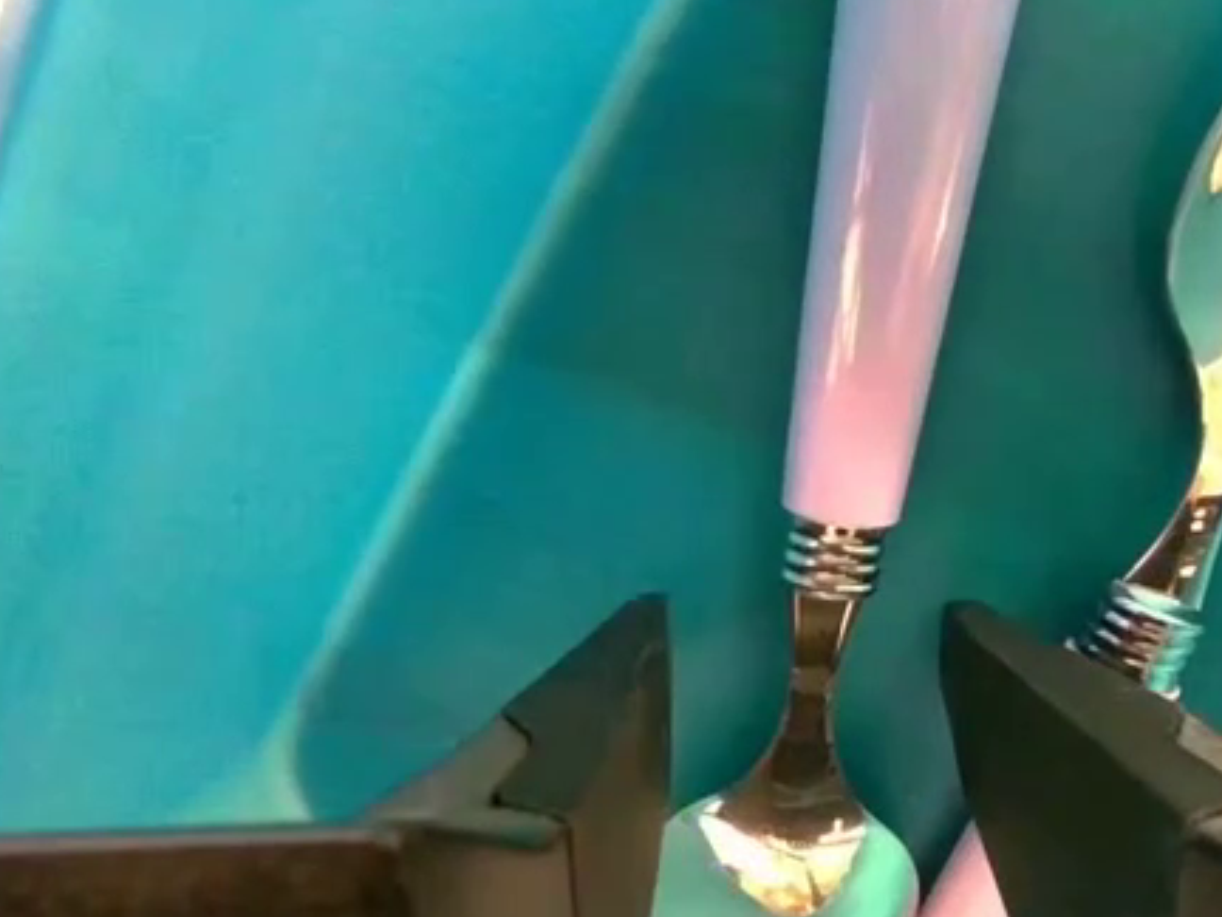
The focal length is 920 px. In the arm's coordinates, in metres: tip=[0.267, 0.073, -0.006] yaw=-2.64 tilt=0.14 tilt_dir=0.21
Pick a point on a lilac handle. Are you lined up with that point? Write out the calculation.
Lilac handle: pixel (892, 250)
Going straight down, the gripper lands at: (833, 630)
Error right in the image: about 0.005 m
Error up in the image: about 0.044 m
Image right, in the arm's axes = (cos(yaw), sin(yaw)) = (cos(-2.64), sin(-2.64)) = (-0.877, -0.481)
Image up, in the arm's axes = (-sin(yaw), cos(yaw)) = (0.481, -0.877)
Move = error right * image right + error up * image up = 0.005 * (-0.877, -0.481) + 0.044 * (0.481, -0.877) = (0.017, -0.041) m
Target = tip + move = (0.267, 0.073) + (0.017, -0.041) = (0.284, 0.032) m
Length of the move = sqrt(0.017^2 + (-0.041)^2) = 0.044 m
Lined up (within 0.02 m)? 0.044 >= 0.02, so no
